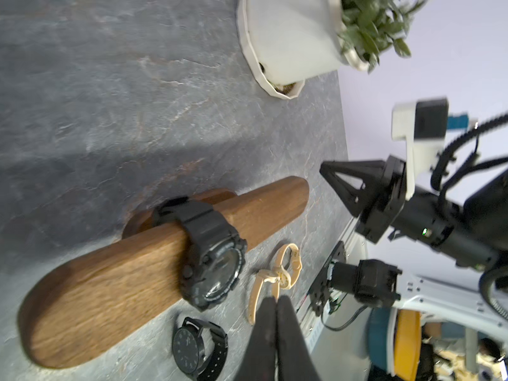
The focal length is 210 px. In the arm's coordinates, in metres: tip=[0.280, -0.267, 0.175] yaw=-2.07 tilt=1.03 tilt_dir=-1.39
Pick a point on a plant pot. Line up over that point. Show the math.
Plant pot: at (288, 30)
Spot straight below the gripper: (192, 281)
Offset right in the picture ~ 0.129 m
Offset up in the picture ~ 0.247 m
Picture right, in the arm's axes = (cos(yaw), sin(yaw)) = (cos(-2.07), sin(-2.07)) = (-0.479, -0.878)
Picture up, in the arm's axes = (-sin(yaw), cos(yaw)) = (0.878, -0.479)
Move = offset right * picture right + offset up * picture up = 0.129 * (-0.479, -0.878) + 0.247 * (0.878, -0.479) = (0.155, -0.232) m
Target = tip + move = (0.280, -0.267) + (0.155, -0.232) = (0.435, -0.499) m
Distance to move = sqrt(0.155**2 + (-0.232)**2) = 0.279 m
Already lined up (within 0.02 m)? 0.279 >= 0.02, so no
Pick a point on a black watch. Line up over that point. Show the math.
Black watch: at (202, 369)
Spot straight below the gripper: (192, 281)
Offset right in the picture ~ 0.068 m
Offset up in the picture ~ -0.116 m
Picture right, in the arm's axes = (cos(yaw), sin(yaw)) = (cos(-2.07), sin(-2.07)) = (-0.479, -0.878)
Picture up, in the arm's axes = (-sin(yaw), cos(yaw)) = (0.878, -0.479)
Move = offset right * picture right + offset up * picture up = 0.068 * (-0.479, -0.878) + (-0.116) * (0.878, -0.479) = (-0.134, -0.004) m
Target = tip + move = (0.280, -0.267) + (-0.134, -0.004) = (0.146, -0.271) m
Distance to move = sqrt((-0.134)**2 + (-0.004)**2) = 0.134 m
Already lined up (within 0.02 m)? 0.134 >= 0.02, so no
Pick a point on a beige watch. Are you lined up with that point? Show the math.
Beige watch: at (278, 277)
Spot straight below the gripper: (192, 281)
Offset right in the picture ~ 0.186 m
Offset up in the picture ~ -0.051 m
Picture right, in the arm's axes = (cos(yaw), sin(yaw)) = (cos(-2.07), sin(-2.07)) = (-0.479, -0.878)
Picture up, in the arm's axes = (-sin(yaw), cos(yaw)) = (0.878, -0.479)
Move = offset right * picture right + offset up * picture up = 0.186 * (-0.479, -0.878) + (-0.051) * (0.878, -0.479) = (-0.134, -0.139) m
Target = tip + move = (0.280, -0.267) + (-0.134, -0.139) = (0.146, -0.406) m
Distance to move = sqrt((-0.134)**2 + (-0.139)**2) = 0.193 m
Lined up (within 0.02 m)? 0.193 >= 0.02, so no
